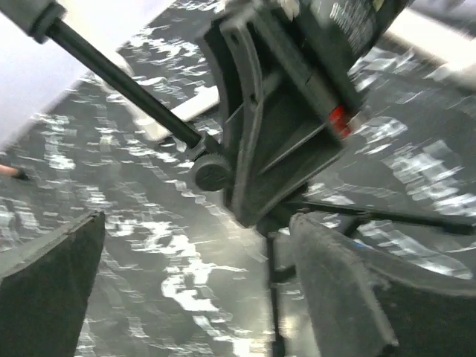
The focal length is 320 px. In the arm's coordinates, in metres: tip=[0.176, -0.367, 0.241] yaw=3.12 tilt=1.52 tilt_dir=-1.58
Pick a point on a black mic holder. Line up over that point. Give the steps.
Black mic holder: at (291, 100)
Where the gripper would land: (241, 327)
Offset right in the image ~ 0.056 m
Offset up in the image ~ 0.077 m
Image right, in the arm's axes = (cos(yaw), sin(yaw)) = (cos(3.12), sin(3.12)) = (-1.000, 0.022)
Image up, in the arm's axes = (-sin(yaw), cos(yaw)) = (-0.022, -1.000)
Move = offset right * image right + offset up * image up = 0.056 * (-1.000, 0.022) + 0.077 * (-0.022, -1.000) = (-0.058, -0.076) m
New position = tip + move = (0.176, -0.367) + (-0.058, -0.076) = (0.118, -0.443) m
Distance to move = sqrt((-0.058)**2 + (-0.076)**2) = 0.096 m
Lined up to begin with (within 0.02 m)? 0.096 >= 0.02, so no
